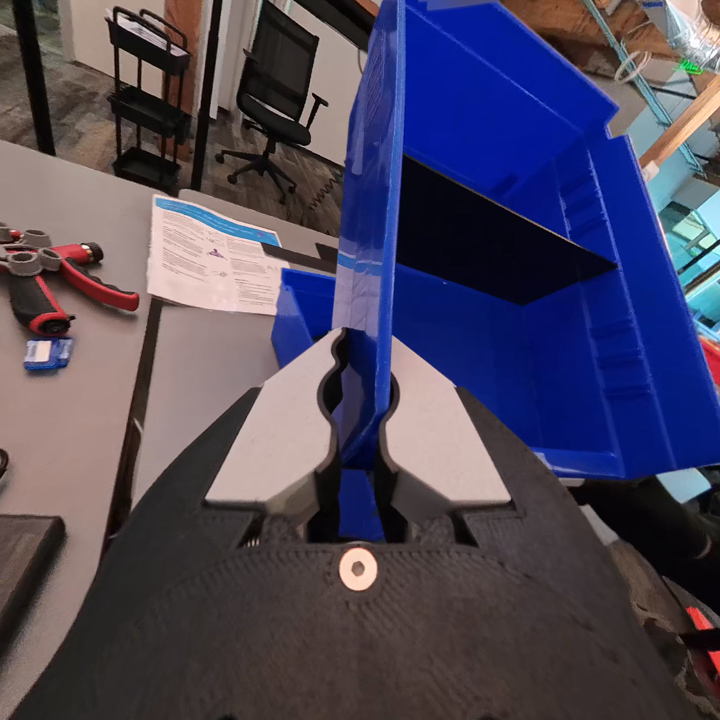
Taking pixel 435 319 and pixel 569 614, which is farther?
pixel 435 319

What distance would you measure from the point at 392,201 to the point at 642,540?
0.448m

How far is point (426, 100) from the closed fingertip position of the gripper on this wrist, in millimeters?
210

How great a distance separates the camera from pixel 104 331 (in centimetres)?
33.3

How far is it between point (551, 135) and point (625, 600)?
0.335 meters

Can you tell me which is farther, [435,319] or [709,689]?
[709,689]

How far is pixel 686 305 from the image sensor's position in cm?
19.2

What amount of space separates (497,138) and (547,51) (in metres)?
0.056

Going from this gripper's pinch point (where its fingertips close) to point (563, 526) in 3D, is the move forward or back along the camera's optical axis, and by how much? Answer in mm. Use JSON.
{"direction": "back", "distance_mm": 93}

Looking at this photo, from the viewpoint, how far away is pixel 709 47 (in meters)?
3.035

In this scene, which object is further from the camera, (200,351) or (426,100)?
(200,351)

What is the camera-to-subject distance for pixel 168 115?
1.622m

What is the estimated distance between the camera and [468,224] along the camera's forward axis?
19.1cm

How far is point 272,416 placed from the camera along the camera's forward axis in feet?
0.276

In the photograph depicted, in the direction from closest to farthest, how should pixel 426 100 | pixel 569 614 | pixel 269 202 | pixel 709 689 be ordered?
1. pixel 569 614
2. pixel 426 100
3. pixel 709 689
4. pixel 269 202

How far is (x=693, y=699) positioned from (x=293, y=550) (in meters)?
0.642

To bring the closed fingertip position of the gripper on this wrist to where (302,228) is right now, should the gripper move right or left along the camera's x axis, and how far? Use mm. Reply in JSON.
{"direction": "left", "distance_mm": 138}

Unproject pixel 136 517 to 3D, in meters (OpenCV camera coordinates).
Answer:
(-0.045, 0.032, 0.060)

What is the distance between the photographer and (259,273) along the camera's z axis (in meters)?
0.509

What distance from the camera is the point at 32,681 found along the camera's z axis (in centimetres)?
17.0

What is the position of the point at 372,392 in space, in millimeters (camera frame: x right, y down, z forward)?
(4, 11, 100)

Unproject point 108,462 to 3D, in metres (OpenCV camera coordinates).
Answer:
(-0.212, 0.087, 0.254)

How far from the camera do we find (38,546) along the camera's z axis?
19.2 centimetres

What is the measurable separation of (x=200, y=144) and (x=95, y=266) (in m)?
1.716

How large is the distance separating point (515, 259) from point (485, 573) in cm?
22.4

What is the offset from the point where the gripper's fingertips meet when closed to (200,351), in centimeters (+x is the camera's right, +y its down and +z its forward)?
(-18.6, 0.5, 19.9)

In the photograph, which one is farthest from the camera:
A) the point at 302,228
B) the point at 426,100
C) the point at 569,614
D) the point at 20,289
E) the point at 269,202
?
the point at 269,202
